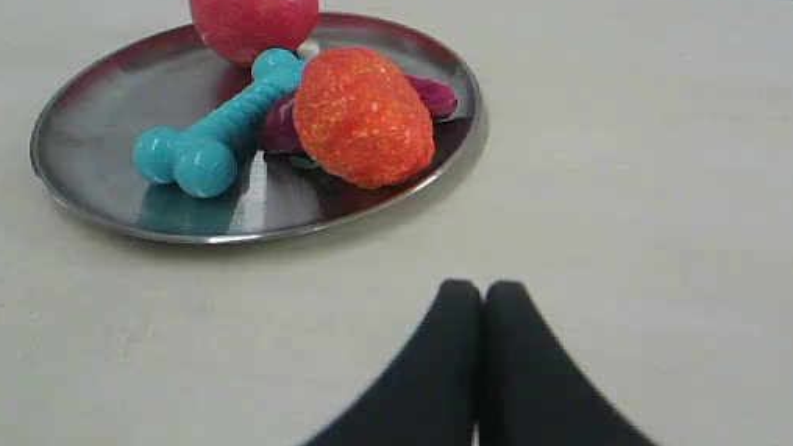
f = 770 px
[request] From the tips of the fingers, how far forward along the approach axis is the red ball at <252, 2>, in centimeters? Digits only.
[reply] 40.7
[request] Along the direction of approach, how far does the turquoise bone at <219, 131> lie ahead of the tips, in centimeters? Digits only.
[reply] 31.2
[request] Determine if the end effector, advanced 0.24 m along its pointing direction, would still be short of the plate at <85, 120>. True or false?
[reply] true
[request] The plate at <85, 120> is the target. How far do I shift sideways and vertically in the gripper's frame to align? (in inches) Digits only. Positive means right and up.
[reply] (-9.0, -3.1)
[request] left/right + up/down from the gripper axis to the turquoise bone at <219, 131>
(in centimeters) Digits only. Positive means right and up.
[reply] (-13.7, -7.3)
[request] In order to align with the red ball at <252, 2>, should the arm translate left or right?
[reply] left
